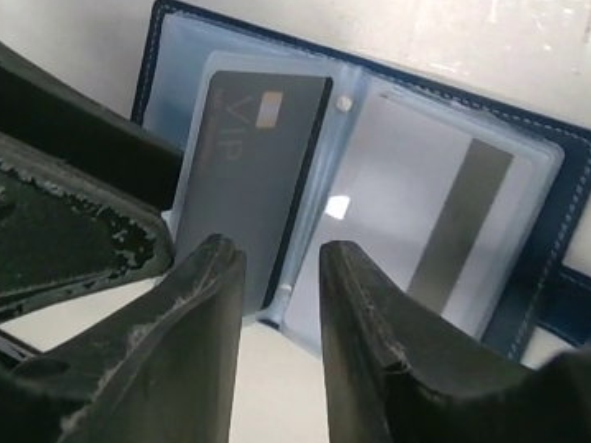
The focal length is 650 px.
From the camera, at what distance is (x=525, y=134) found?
0.182 metres

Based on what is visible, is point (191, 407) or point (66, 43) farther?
point (66, 43)

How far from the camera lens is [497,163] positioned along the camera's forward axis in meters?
0.182

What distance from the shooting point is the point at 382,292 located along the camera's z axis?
0.106 meters

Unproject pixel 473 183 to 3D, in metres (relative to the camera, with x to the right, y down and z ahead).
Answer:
(0.051, -0.011, 0.185)

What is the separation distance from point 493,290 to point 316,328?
0.058m

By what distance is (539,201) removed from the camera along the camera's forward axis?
183 mm

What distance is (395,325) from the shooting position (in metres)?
0.092

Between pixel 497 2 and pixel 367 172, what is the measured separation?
62 millimetres

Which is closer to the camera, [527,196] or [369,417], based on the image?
[369,417]

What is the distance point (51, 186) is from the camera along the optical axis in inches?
5.22

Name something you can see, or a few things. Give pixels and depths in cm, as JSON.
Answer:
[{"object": "dark credit card", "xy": [254, 170], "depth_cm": 19.5}]

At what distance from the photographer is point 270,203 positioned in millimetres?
208

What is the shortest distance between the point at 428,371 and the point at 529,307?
0.440ft

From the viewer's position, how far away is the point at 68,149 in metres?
0.174

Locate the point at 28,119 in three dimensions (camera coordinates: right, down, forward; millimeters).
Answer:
(-71, -27, 170)

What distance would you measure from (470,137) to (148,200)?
0.092 metres

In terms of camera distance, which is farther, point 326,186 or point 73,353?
point 326,186
